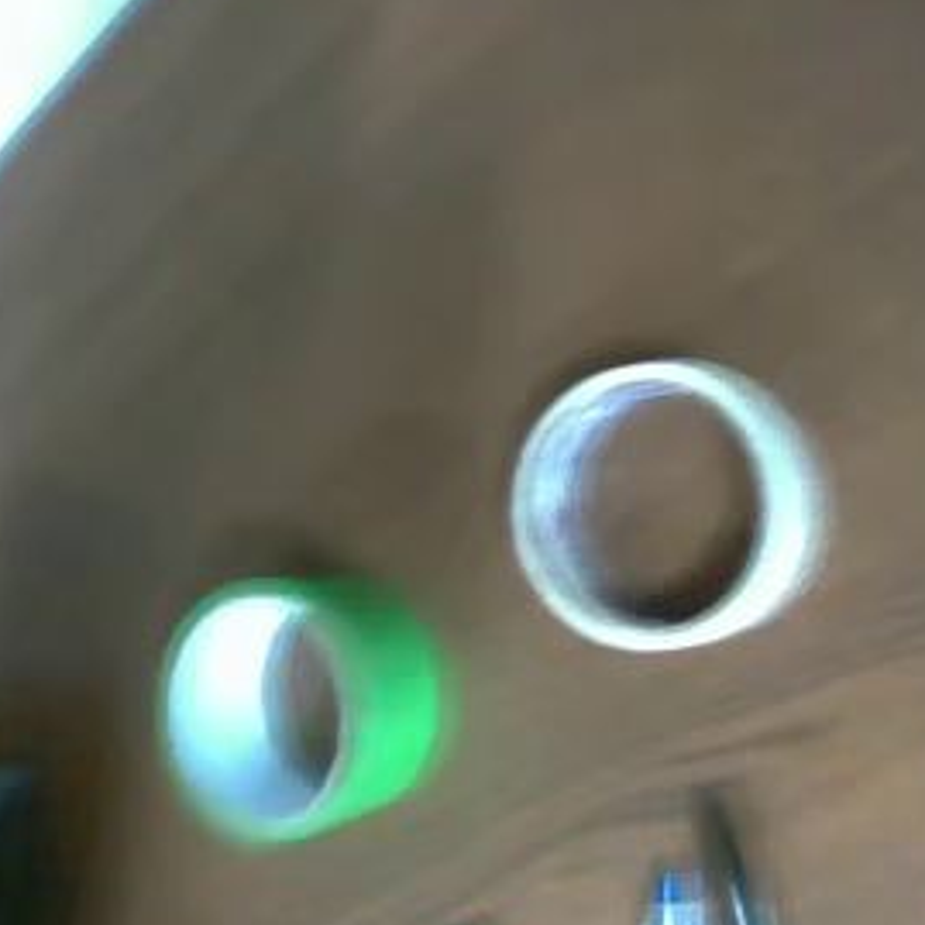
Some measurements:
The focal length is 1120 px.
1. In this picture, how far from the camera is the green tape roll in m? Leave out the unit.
0.409
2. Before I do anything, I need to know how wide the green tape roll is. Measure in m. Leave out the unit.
0.102
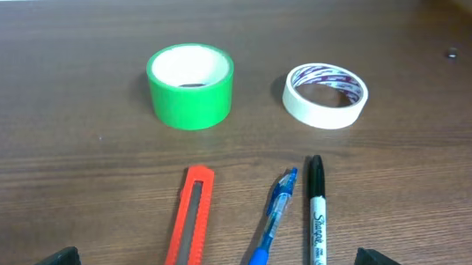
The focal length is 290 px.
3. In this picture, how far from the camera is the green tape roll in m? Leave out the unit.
0.339
